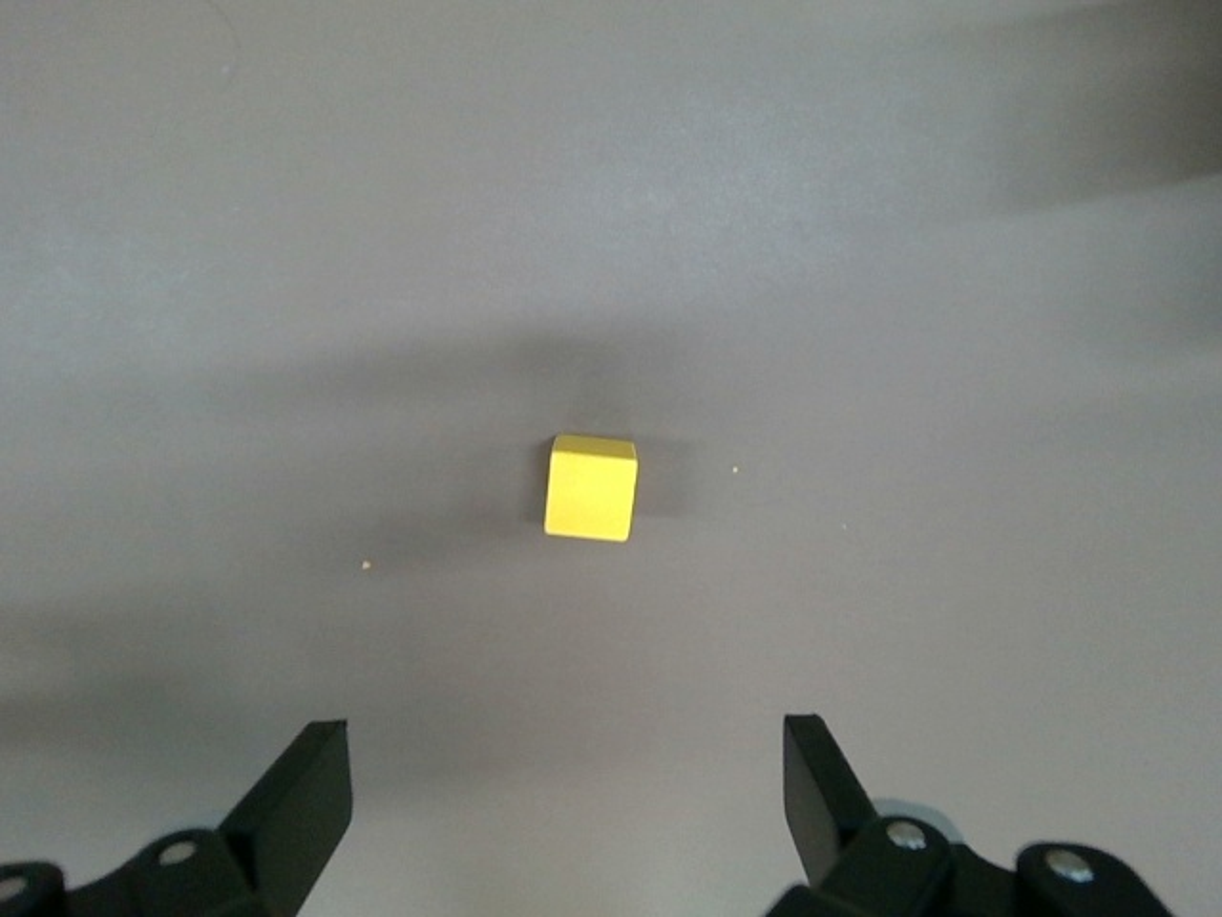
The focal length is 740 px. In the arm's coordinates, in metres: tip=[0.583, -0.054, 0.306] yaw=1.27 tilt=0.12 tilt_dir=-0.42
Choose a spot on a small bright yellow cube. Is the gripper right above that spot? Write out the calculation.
Small bright yellow cube: pixel (592, 478)
Spot straight below the gripper: (597, 461)
Offset right in the image ≈ -0.003 m
Offset up in the image ≈ -0.009 m
Image right, in the arm's axes = (cos(yaw), sin(yaw)) = (cos(1.27), sin(1.27)) = (0.296, 0.955)
Image up, in the arm's axes = (-sin(yaw), cos(yaw)) = (-0.955, 0.296)
Move = offset right * image right + offset up * image up = -0.003 * (0.296, 0.955) + (-0.009) * (-0.955, 0.296) = (0.008, -0.006) m
Goal = tip + move = (0.583, -0.054) + (0.008, -0.006) = (0.591, -0.060) m
Length of the move = sqrt(0.008^2 + (-0.006)^2) = 0.010 m
Lined up (within 0.02 m)? 0.010 < 0.02, so yes
